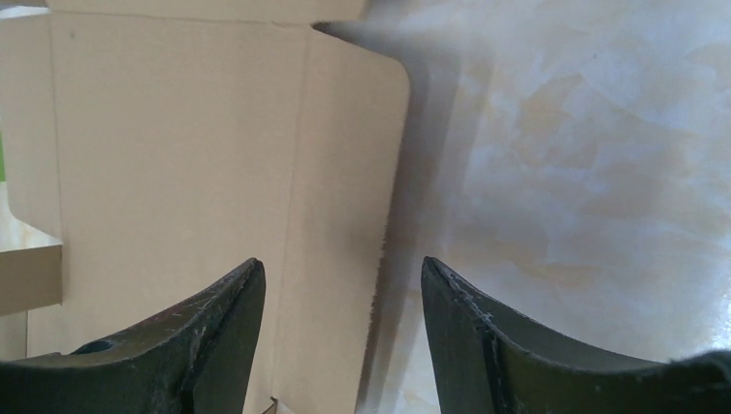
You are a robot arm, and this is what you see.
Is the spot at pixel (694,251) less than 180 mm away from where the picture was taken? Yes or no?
yes
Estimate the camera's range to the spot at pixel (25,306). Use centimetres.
Around 33.0 cm.
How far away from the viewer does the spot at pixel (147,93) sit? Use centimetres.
The camera is 25.5 cm from the spot at pixel (147,93).
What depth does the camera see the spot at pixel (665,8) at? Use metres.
It's 0.120 m away.
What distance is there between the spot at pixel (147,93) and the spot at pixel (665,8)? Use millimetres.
The distance is about 258 mm.
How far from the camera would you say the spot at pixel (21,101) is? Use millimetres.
The depth is 347 mm.
